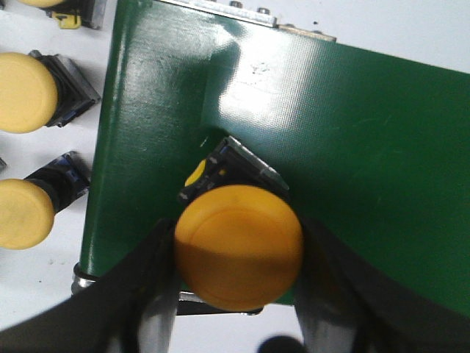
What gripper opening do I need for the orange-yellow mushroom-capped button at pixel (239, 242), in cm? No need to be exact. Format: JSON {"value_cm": 4}
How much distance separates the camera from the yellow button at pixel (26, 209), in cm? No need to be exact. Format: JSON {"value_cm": 19}
